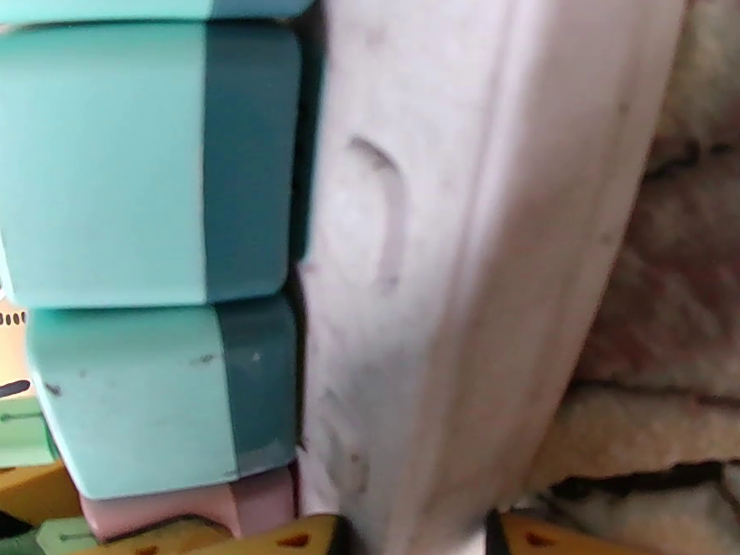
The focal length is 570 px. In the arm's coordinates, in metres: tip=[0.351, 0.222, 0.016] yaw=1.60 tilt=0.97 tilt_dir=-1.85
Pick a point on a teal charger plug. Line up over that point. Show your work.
Teal charger plug: at (156, 398)
Where the gripper would land: (440, 491)
Gap right in the image ≈ -0.022 m
Gap up in the image ≈ 0.021 m
Image right, in the arm's axes = (cos(yaw), sin(yaw)) = (cos(1.60), sin(1.60)) = (-0.029, 1.000)
Image up, in the arm's axes = (-sin(yaw), cos(yaw)) = (-1.000, -0.029)
Move = gap right × image right + gap up × image up = -0.022 × (-0.029, 1.000) + 0.021 × (-1.000, -0.029) = (-0.020, -0.023) m
Goal = tip + move = (0.351, 0.222) + (-0.020, -0.023) = (0.331, 0.199) m
Distance to move = √((-0.020)² + (-0.023)²) = 0.030 m
Lined up to begin with (within 0.02 m)? 0.030 ≥ 0.02, so no
